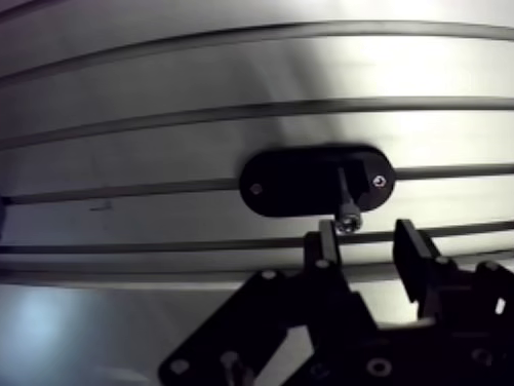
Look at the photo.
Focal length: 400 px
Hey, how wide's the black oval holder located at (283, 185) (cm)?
About 4.6 centimeters
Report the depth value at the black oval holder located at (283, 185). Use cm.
About 25.7 centimeters
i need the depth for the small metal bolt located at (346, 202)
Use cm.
About 23.1 centimeters
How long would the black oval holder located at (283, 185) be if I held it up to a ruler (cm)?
About 10.4 centimeters
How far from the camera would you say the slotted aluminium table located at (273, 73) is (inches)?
About 9.3 inches
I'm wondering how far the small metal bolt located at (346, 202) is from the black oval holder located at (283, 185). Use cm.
About 4.7 centimeters
